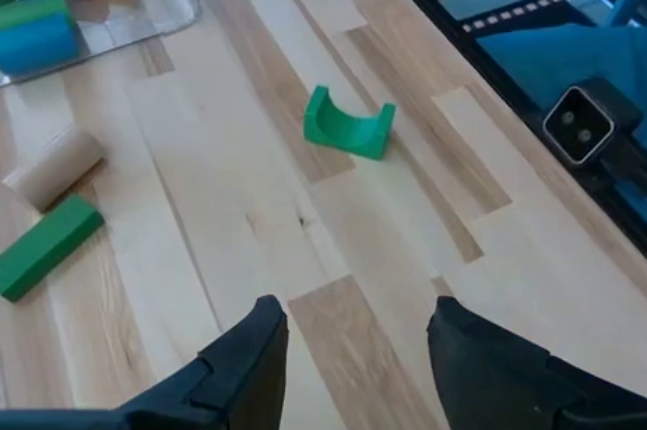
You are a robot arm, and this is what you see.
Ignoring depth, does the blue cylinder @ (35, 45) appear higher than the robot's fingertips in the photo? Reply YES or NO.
YES.
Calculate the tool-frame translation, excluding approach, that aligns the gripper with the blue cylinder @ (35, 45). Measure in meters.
To line the gripper up with the blue cylinder @ (35, 45) in its own frame, it should move 0.225 m left and 0.081 m up.
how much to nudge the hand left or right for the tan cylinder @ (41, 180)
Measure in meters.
0.187 m left, roughly.
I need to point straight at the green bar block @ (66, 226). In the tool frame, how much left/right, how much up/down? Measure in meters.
Move the gripper 0.168 m left and 0.032 m down.
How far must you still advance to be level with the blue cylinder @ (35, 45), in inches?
That'd be 10.9 in.
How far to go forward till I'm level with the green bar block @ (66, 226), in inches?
The green bar block @ (66, 226): 6.9 in.
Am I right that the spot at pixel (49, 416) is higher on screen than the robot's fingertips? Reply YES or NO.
NO.
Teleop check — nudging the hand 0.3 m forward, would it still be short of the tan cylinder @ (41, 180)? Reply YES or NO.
NO.
